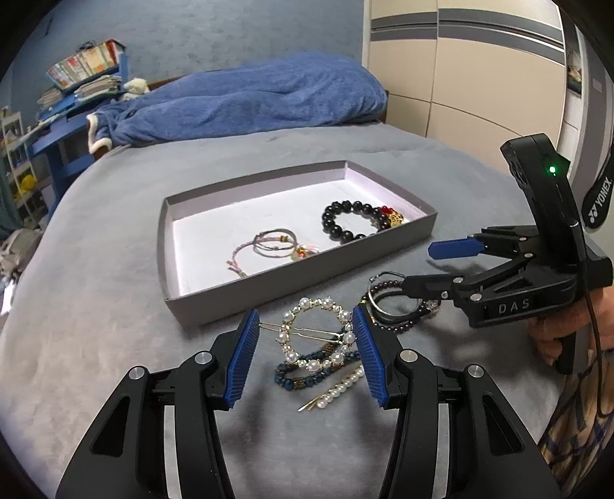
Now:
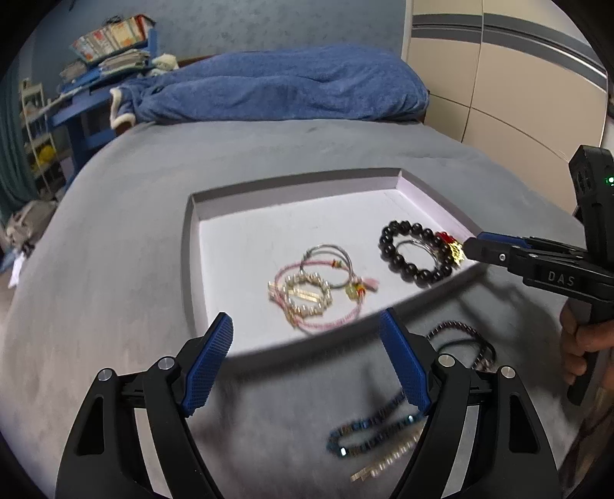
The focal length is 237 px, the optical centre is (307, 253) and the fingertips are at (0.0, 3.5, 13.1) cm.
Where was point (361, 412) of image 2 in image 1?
[305, 350]
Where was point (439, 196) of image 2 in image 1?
[379, 177]
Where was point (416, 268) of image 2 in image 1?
[352, 234]
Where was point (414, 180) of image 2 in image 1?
[359, 168]
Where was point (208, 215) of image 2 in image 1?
[181, 216]
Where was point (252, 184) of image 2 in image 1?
[217, 185]
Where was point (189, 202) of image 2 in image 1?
[163, 205]
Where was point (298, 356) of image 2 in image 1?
[248, 307]
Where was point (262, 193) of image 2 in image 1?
[225, 192]
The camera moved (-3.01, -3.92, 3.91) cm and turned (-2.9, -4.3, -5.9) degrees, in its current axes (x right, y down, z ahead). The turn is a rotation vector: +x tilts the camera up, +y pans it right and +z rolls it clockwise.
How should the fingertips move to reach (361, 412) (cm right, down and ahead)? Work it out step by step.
In image 1: (305, 350)
Lens distortion: too large to triangulate
Depth by eye ≈ 11.9 cm
Right of the camera ≈ 3.3 cm
Down from the camera ≈ 9.8 cm
Offset = (right, down, depth) − fingertips = (3.3, 9.8, 11.9) − (0.0, 3.5, 13.1) = (3.3, 6.3, -1.2) cm
If I closed now, would that point be between the fingertips? no
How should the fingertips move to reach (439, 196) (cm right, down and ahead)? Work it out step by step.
In image 1: (379, 177)
Lens distortion: too large to triangulate
Depth by eye ≈ 27.0 cm
Right of the camera ≈ 17.4 cm
Down from the camera ≈ -7.5 cm
Offset = (right, down, depth) − fingertips = (17.4, -7.5, 27.0) − (0.0, 3.5, 13.1) = (17.4, -11.0, 13.9) cm
If I closed now, would that point be between the fingertips? no
